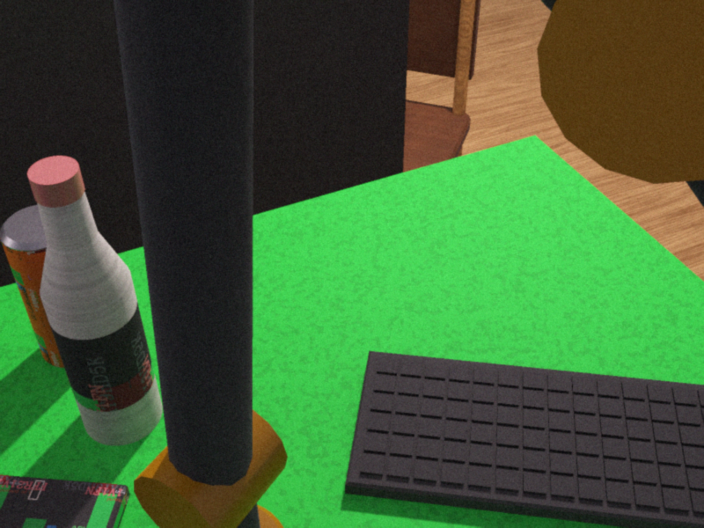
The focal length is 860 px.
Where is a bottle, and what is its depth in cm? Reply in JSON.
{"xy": [93, 311], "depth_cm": 56.0}
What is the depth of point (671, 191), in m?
2.375
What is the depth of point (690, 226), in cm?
225.9
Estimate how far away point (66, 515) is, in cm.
59.2
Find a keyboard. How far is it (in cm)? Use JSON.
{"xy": [530, 442], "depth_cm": 62.8}
